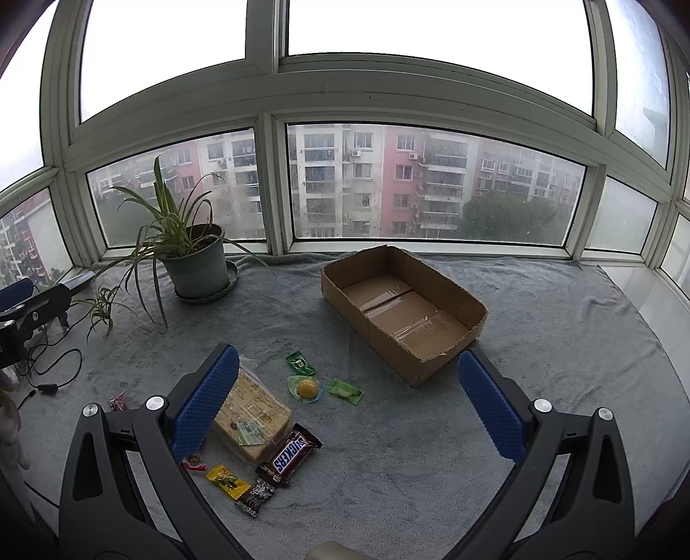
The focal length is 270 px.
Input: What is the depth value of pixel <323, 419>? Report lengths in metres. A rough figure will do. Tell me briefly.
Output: From where the picture was taken, pixel <323, 419> is about 0.30 metres away.
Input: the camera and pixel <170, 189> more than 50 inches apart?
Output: no
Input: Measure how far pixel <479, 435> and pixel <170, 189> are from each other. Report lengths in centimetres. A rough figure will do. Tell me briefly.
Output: Pixel <479, 435> and pixel <170, 189> are 81 centimetres apart.
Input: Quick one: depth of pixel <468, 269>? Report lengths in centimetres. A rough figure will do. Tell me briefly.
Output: From the viewpoint of this photo, pixel <468, 269> is 58 centimetres away.
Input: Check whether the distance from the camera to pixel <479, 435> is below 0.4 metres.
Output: yes
